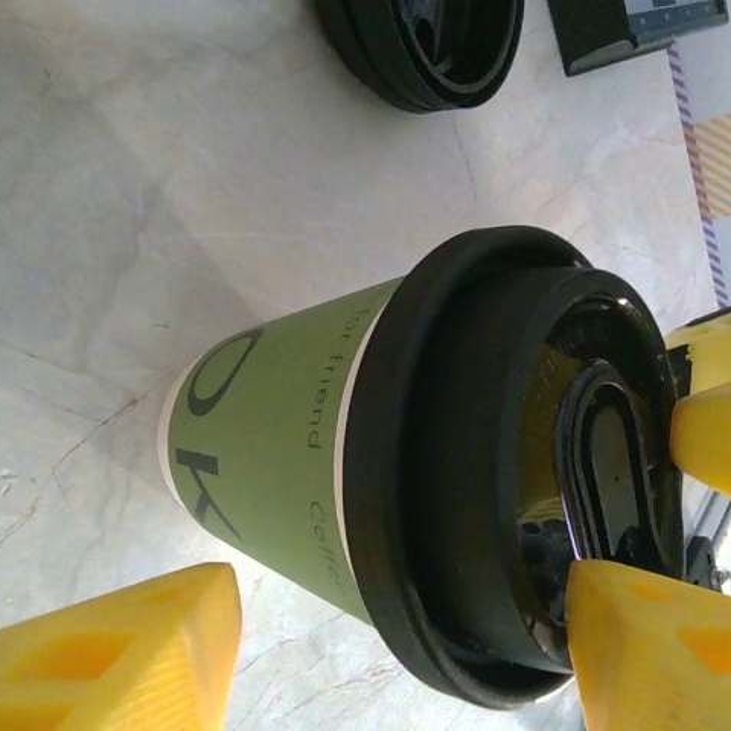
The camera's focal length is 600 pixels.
Find the gripper displacement, left-right and up-down in the camera view, that aligns it with the coffee located at x=297, y=440. Give it in m.
Correction is 0.018 m left and 0.015 m up.
What depth would a depth sensor at the camera report for the coffee located at x=297, y=440 in m?
I'd say 0.104 m.
